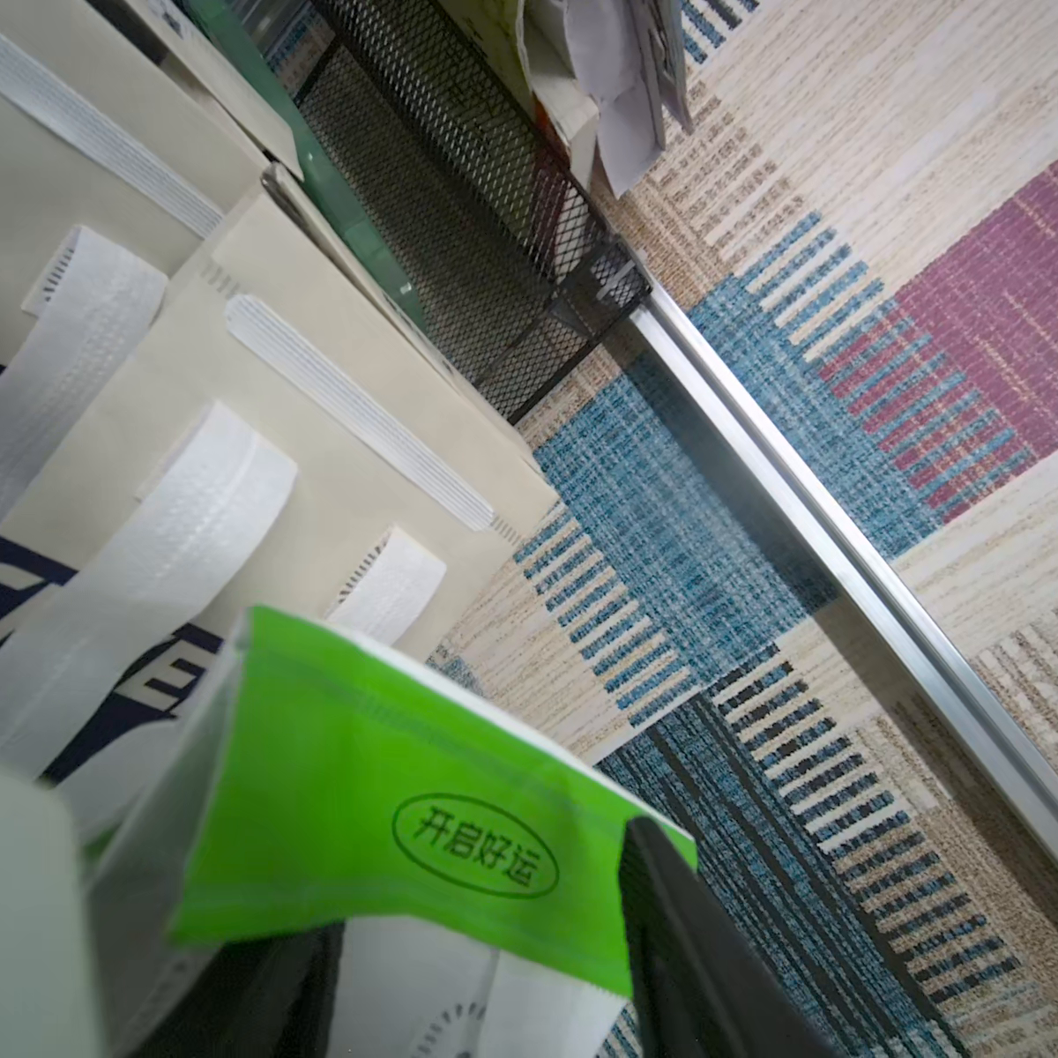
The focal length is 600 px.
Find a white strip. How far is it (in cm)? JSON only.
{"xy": [261, 328], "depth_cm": 13.9}
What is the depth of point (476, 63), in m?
0.317
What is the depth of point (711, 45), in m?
0.416
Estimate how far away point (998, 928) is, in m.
0.398
